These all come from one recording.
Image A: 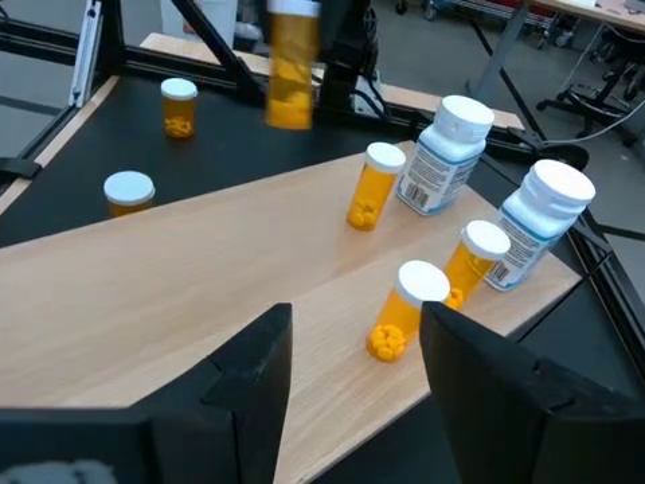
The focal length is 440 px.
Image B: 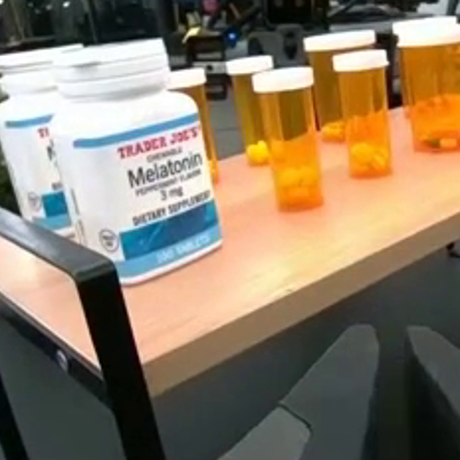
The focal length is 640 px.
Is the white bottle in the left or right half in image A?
Right
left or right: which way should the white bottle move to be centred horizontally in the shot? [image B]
Right
